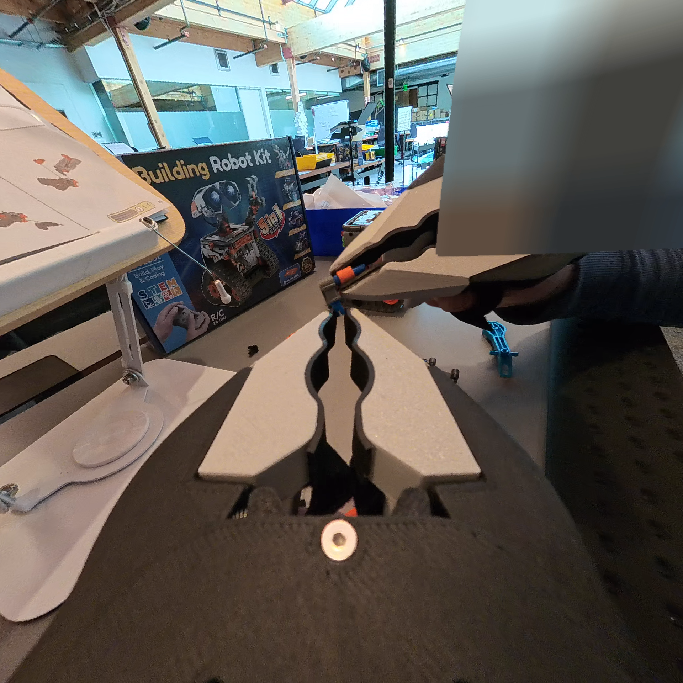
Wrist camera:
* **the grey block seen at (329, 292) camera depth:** 13.8 centimetres.
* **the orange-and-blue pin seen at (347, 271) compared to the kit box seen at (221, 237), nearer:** The orange-and-blue pin.
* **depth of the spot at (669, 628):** 13.4 centimetres.
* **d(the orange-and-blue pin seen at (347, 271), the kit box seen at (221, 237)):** 33.6 centimetres.
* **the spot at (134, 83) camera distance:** 484.2 centimetres.
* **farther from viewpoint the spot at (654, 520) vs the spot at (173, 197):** The spot at (173, 197).
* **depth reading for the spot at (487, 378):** 30.2 centimetres.
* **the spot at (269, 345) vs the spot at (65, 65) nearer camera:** The spot at (269, 345).
